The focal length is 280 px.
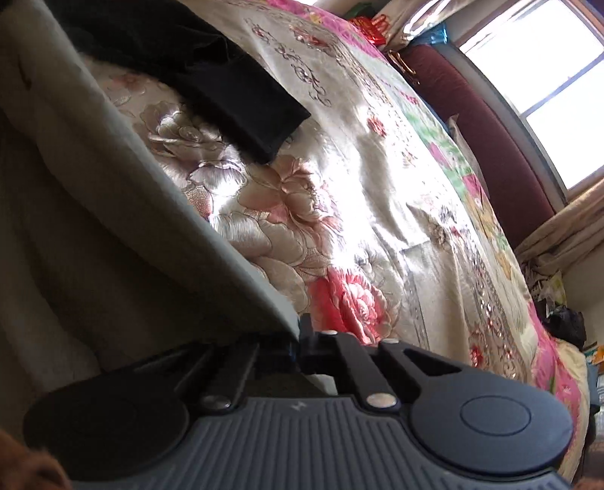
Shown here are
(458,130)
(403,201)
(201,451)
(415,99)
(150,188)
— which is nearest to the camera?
(201,451)

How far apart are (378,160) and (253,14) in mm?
345

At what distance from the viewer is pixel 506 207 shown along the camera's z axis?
145.6 cm

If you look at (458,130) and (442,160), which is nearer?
(442,160)

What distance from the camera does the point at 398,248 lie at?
0.310 meters

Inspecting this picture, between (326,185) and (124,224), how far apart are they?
22.7 cm

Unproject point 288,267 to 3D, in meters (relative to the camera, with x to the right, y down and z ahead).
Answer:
(-0.007, 0.010, 0.212)

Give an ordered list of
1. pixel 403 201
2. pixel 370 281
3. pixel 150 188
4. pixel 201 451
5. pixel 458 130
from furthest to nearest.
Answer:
pixel 458 130 > pixel 403 201 > pixel 370 281 > pixel 150 188 > pixel 201 451

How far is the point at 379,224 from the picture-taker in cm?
30.9

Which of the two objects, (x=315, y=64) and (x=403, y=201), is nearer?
(x=403, y=201)

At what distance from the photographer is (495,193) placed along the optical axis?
1484 mm

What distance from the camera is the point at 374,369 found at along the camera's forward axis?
0.070 m

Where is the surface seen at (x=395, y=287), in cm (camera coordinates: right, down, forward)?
(9.9, 3.4, 27.6)

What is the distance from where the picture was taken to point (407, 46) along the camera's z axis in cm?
155.1

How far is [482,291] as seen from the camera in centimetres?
43.7

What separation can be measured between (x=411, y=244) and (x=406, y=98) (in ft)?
2.258

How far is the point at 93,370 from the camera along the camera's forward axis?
9.2cm

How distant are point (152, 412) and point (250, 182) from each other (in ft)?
0.665

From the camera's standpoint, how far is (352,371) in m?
0.069

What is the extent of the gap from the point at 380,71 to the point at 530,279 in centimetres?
158.6

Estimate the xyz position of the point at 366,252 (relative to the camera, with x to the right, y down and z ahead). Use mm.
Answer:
(67, -2, 272)

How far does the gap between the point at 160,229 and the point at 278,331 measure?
5.8 centimetres

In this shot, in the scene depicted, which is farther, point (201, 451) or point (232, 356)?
point (232, 356)
